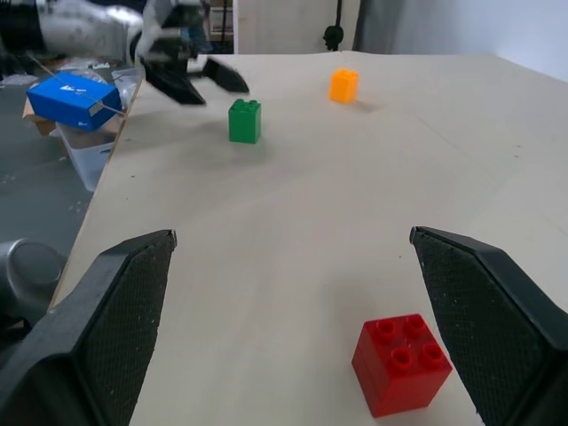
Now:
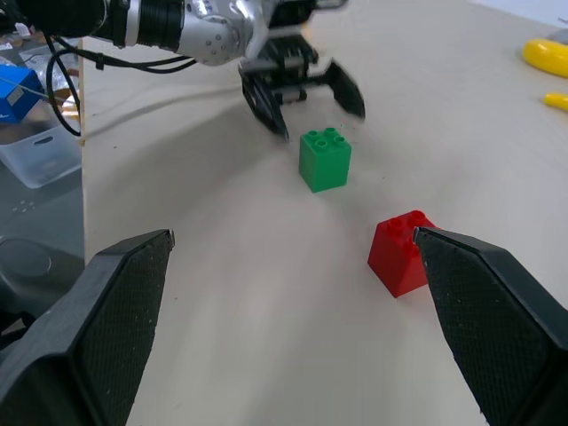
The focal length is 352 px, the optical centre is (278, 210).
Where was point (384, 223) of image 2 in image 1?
[375, 323]
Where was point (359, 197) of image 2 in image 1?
[367, 277]
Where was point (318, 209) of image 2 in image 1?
[316, 282]
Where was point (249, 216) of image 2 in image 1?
[239, 276]
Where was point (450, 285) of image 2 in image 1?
on the gripper
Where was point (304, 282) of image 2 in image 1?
[272, 370]
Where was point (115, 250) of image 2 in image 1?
on the gripper
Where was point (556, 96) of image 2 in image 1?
out of view
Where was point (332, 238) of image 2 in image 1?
[321, 321]
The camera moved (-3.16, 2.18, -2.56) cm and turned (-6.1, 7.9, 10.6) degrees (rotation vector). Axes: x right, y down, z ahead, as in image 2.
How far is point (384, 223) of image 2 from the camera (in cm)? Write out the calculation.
In image 1: (375, 323)
Lens distortion: small
Corrected for the turn = (375, 323) rotated by (6.1, -7.9, -10.6) degrees = (337, 266)
Parallax in x = 337 - 384 = -47 px
Pixels from centre = 337 - 278 = 59 px
Depth = (focal length · move right - pixels from centre · move ahead) / parallax = (352 · (-3.16) - 59 · (-2.56)) / (-47) = (-1112.32 - (-151.04)) / (-47) = -961.28 / (-47) = 20.5 cm
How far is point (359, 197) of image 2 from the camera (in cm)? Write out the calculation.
In image 1: (367, 277)
Lens distortion: small
Corrected for the turn = (367, 277) rotated by (6.1, -7.9, -10.6) degrees = (323, 225)
Parallax in x = 323 - 359 = -36 px
Pixels from centre = 323 - 278 = 45 px
Depth = (focal length · move right - pixels from centre · move ahead) / parallax = (352 · (-3.16) - 45 · (-2.56)) / (-36) = (-1112.32 - (-115.2)) / (-36) = -997.12 / (-36) = 27.7 cm
